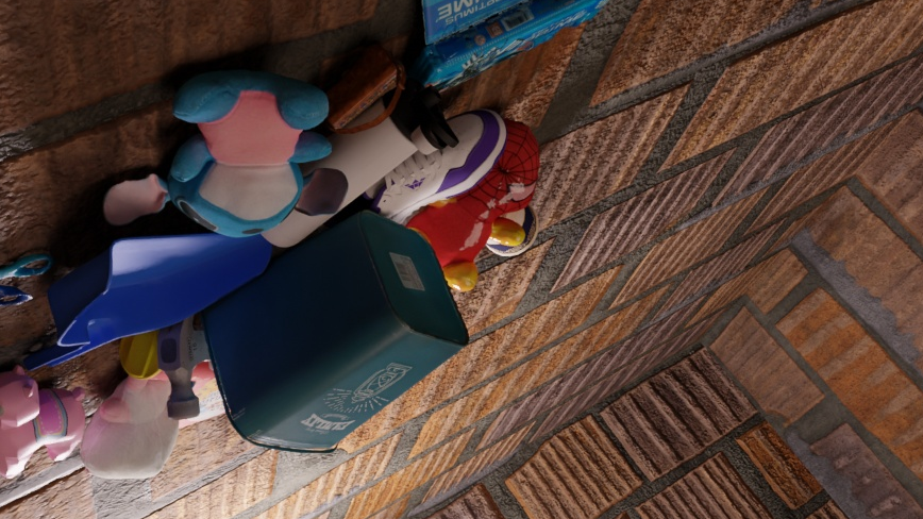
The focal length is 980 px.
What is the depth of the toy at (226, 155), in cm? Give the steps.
Opposite edges: (107, 192), (345, 192)
Real span across the line of sight ≈ 21.2 cm
Span in pixels = 345 - 107 = 238 px
Distance from the camera = focal length × real span / span in pixels = 980 × 21.2 / 238 = 87.3 cm
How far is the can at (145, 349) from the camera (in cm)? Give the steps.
Opposite edges: (118, 356), (203, 335)
Real span across the line of sight ≈ 10.2 cm
Span in pixels = √((203 - 118)² + (356 - 335)²) = 88 px
Distance from the camera = focal length × real span / span in pixels = 980 × 10.2 / 88 = 113.6 cm
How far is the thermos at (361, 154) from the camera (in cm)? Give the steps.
Opposite edges: (262, 234), (445, 119)
Real span across the line of sight ≈ 21.6 cm
Span in pixels = √((445 - 262)² + (234 - 119)²) = 216 px
Distance from the camera = focal length × real span / span in pixels = 980 × 21.6 / 216 = 98.0 cm
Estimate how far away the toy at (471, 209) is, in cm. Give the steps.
Opposite edges: (539, 148), (435, 255)
Real span across the line of sight ≈ 18.3 cm
Span in pixels = √((539 - 435)² + (255 - 148)²) = 149 px
Distance from the camera = focal length × real span / span in pixels = 980 × 18.3 / 149 = 120.4 cm
